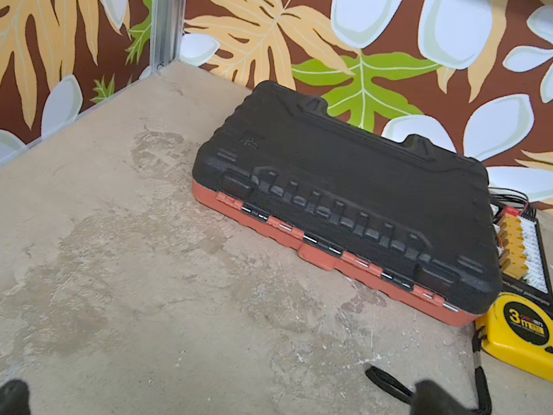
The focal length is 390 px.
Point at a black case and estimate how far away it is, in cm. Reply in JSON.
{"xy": [388, 201], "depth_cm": 33.9}
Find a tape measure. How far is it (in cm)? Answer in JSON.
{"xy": [521, 339], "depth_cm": 29.7}
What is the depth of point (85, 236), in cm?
33.1
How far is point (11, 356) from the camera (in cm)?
25.2
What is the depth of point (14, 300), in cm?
27.9
